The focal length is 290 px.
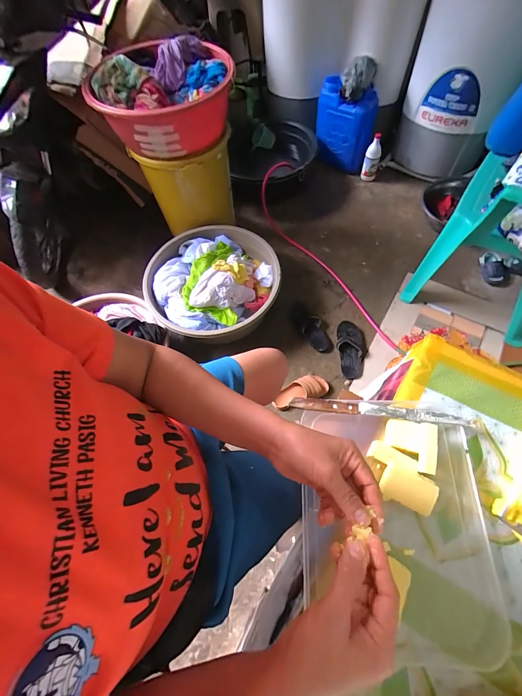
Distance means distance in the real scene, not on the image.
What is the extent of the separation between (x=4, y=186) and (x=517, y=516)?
6.390 feet

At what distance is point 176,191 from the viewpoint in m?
1.322

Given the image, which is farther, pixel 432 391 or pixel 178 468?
pixel 432 391

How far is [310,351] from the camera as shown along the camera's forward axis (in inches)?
53.93

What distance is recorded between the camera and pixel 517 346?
1303mm

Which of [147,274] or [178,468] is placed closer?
[178,468]

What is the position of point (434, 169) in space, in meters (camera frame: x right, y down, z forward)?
(1.056, -1.086, 1.792)

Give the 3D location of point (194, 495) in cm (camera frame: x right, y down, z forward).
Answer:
(-8.0, 17.6, 35.2)

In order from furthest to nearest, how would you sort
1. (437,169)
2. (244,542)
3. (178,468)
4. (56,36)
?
(437,169) → (56,36) → (244,542) → (178,468)

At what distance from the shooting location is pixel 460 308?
4.572ft

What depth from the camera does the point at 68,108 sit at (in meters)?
1.286

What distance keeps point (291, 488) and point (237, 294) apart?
3.188 feet

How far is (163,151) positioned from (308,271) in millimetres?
873

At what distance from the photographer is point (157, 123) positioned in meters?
1.074

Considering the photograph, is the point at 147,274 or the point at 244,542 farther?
the point at 147,274

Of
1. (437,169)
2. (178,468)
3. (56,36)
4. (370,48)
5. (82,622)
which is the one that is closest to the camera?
(82,622)

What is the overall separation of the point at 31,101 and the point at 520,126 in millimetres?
1930

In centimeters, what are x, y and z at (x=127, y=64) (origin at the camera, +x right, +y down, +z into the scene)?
(-51.9, -109.9, 114.3)

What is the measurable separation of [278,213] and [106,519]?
171.5 cm

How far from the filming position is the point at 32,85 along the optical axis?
3.689 feet

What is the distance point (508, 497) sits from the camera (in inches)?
16.54

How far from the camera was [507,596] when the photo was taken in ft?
1.230

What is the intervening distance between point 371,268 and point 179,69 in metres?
1.249
